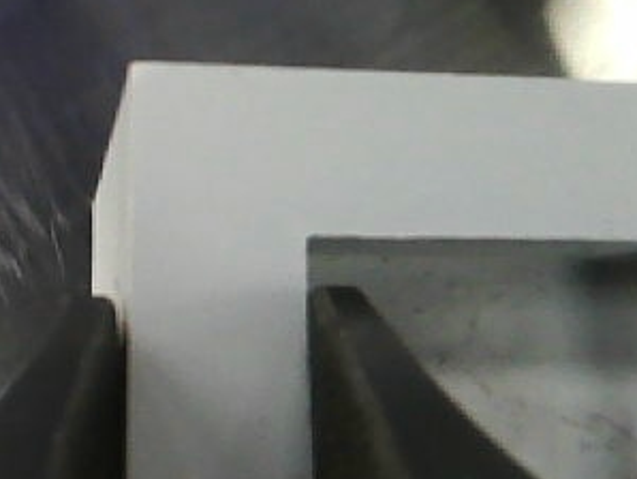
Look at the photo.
What's the depth to the spot at pixel (571, 336)?
Around 151 millimetres.
Distance of the spot at pixel (505, 261) from the lens?
Close to 151 millimetres.
What depth would a depth sensor at the camera report for the spot at pixel (456, 28)?
I'd say 420 millimetres.
I want to know how far the spot at pixel (550, 398) is from the camera.
I'd say 147 millimetres.
What's the camera's distance to the spot at pixel (259, 405)?
About 119 millimetres from the camera.
